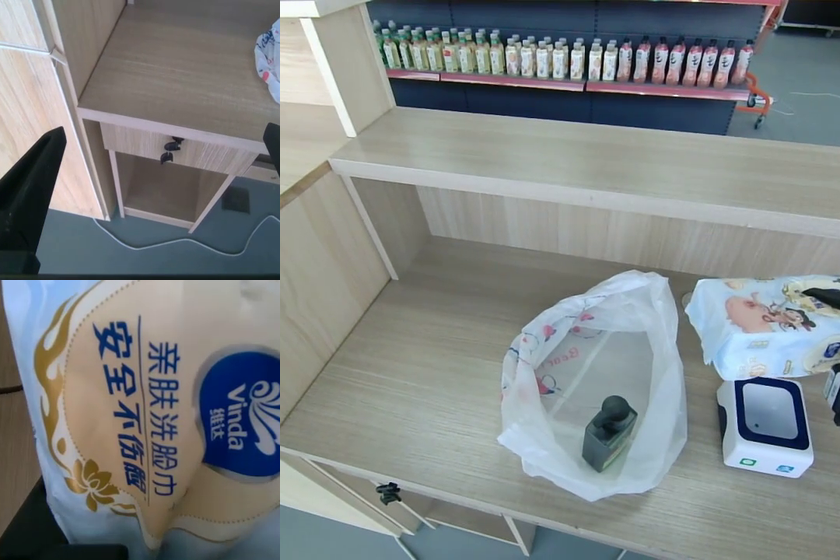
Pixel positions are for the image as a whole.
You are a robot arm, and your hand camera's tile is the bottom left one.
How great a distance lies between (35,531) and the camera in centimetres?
7.4

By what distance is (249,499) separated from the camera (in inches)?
2.50

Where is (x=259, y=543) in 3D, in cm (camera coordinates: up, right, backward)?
(-3.1, 3.0, -6.8)

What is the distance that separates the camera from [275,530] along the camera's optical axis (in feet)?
0.22

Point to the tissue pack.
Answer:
(181, 405)

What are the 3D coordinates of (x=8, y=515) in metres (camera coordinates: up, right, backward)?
(-0.089, -0.123, -0.268)

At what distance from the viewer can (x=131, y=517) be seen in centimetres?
7.1

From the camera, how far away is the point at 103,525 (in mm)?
72

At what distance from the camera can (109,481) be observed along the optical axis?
6.7cm

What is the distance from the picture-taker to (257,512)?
6.4 cm

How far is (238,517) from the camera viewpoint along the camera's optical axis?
6.5 cm
